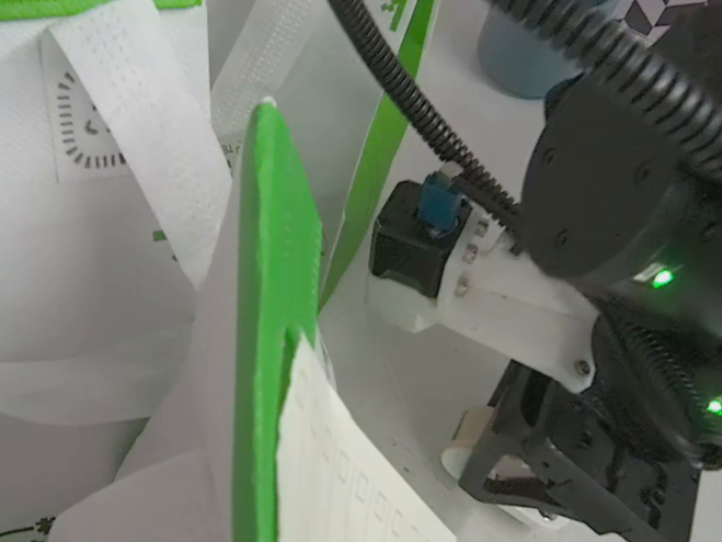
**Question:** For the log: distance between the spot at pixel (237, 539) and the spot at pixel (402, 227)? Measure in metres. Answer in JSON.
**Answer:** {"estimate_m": 0.219}

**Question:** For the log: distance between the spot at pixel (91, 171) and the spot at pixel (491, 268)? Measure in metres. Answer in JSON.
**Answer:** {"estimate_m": 0.146}

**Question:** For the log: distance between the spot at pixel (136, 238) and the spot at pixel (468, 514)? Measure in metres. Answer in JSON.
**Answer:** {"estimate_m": 0.242}

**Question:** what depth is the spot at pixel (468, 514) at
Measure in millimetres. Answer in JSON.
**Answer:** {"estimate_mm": 377}

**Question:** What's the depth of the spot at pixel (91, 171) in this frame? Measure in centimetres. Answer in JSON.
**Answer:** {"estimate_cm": 18.0}

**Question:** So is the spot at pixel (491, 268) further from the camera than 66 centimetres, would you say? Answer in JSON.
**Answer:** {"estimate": false}

